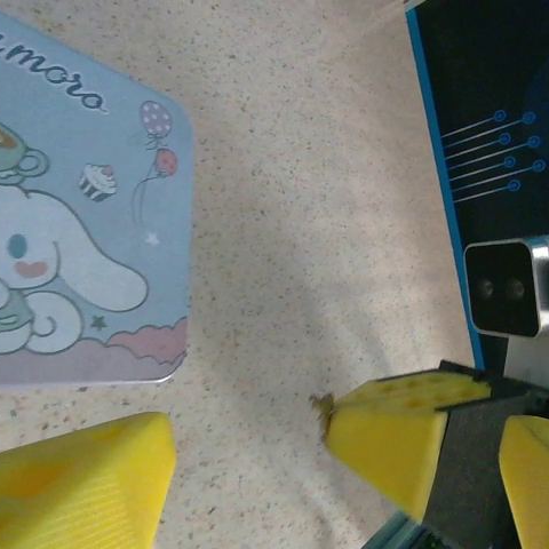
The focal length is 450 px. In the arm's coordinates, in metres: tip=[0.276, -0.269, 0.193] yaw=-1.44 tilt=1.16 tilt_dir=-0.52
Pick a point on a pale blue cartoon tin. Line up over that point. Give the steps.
Pale blue cartoon tin: at (80, 162)
Spot straight below the gripper: (5, 432)
Gap right in the picture ≈ -0.024 m (measured in the arm's xy plane; from this camera angle, the point appears right of the landing spot)
Gap up in the picture ≈ 0.096 m
Picture right, in the arm's axes = (cos(yaw), sin(yaw)) = (cos(-1.44), sin(-1.44)) = (0.130, -0.991)
Picture up, in the arm's axes = (-sin(yaw), cos(yaw)) = (0.991, 0.130)
Move = gap right * picture right + gap up * picture up = -0.024 * (0.130, -0.991) + 0.096 * (0.991, 0.130) = (0.092, 0.036) m
Target = tip + move = (0.276, -0.269) + (0.092, 0.036) = (0.368, -0.233) m
Length of the move = sqrt(0.092^2 + 0.036^2) = 0.099 m
Lined up before the move (within 0.02 m)? 0.099 >= 0.02, so no
